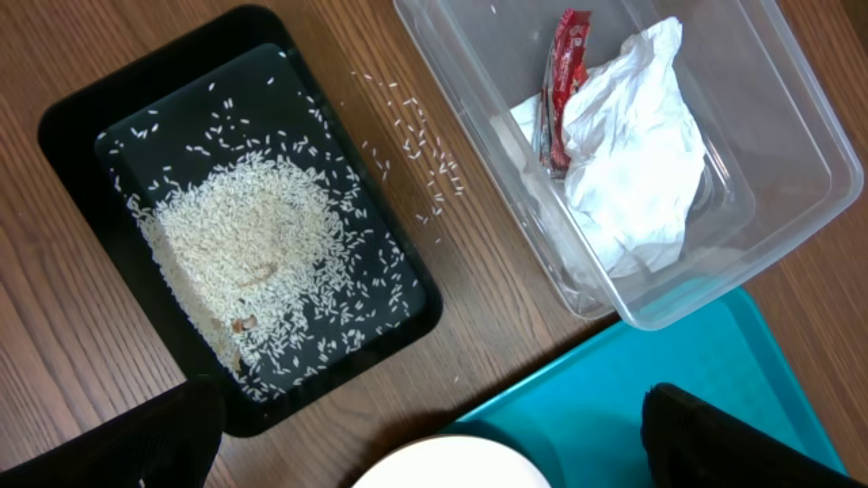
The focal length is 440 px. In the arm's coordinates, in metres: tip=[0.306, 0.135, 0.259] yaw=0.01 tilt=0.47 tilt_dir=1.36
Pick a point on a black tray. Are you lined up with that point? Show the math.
Black tray: pixel (149, 86)
Spot straight below the gripper: (398, 288)
Gap right in the picture ≈ -0.190 m
Gap up in the picture ≈ 0.153 m
Picture right, in the arm's axes = (cos(yaw), sin(yaw)) = (cos(0.01), sin(0.01)) = (1.000, 0.010)
Picture up, in the arm's axes = (-sin(yaw), cos(yaw)) = (-0.010, 1.000)
Move = gap right × picture right + gap up × picture up = -0.190 × (1.000, 0.010) + 0.153 × (-0.010, 1.000) = (-0.192, 0.151) m
Goal = tip + move = (0.306, 0.135) + (-0.192, 0.151) = (0.114, 0.286) m
Distance to move = √((-0.192)² + 0.151²) = 0.244 m
Lined up (within 0.02 m)? 0.244 ≥ 0.02, so no
